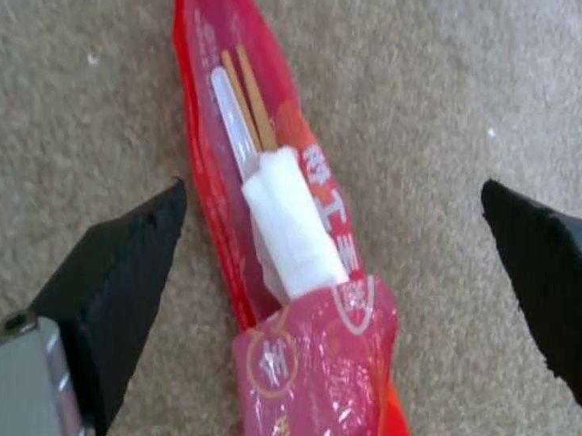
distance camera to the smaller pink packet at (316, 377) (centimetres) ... 14.1
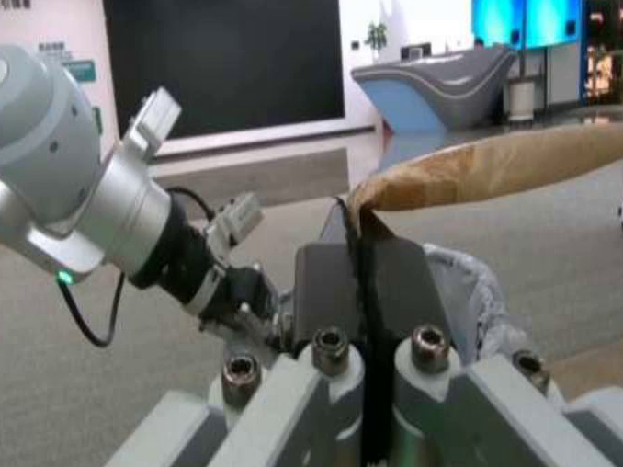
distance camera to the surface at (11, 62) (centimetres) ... 28.0
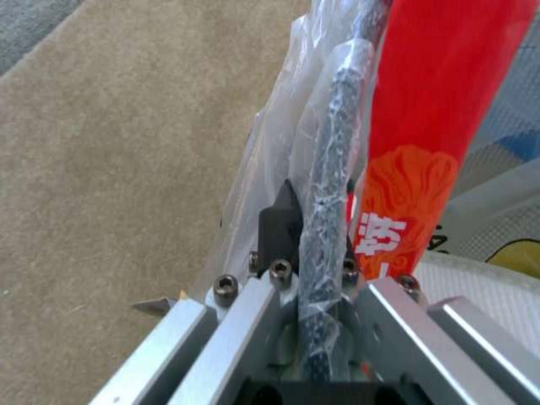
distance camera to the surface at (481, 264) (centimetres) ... 20.5
